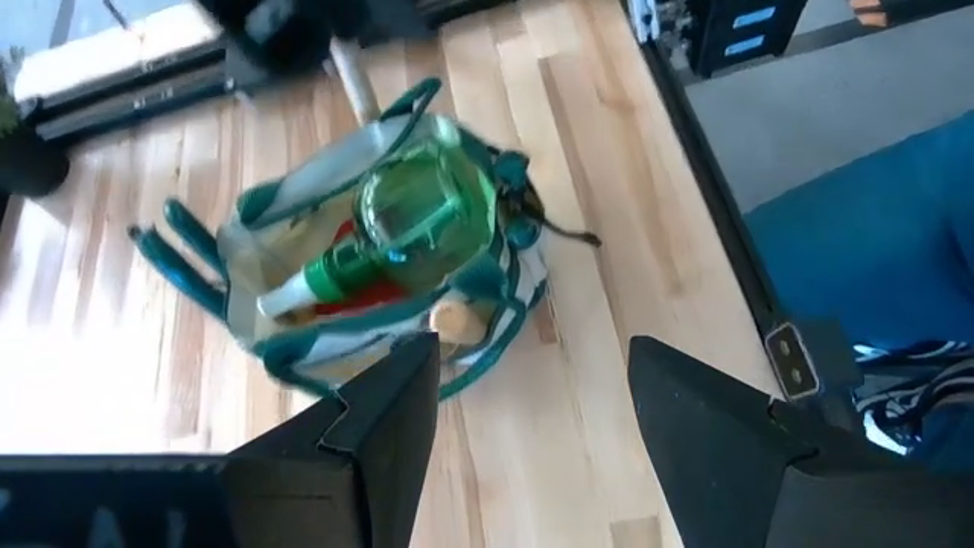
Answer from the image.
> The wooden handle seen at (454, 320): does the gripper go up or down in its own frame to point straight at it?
down
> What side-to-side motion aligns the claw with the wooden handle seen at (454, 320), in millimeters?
left 29 mm
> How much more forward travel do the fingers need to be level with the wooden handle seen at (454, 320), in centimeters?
13.2 cm
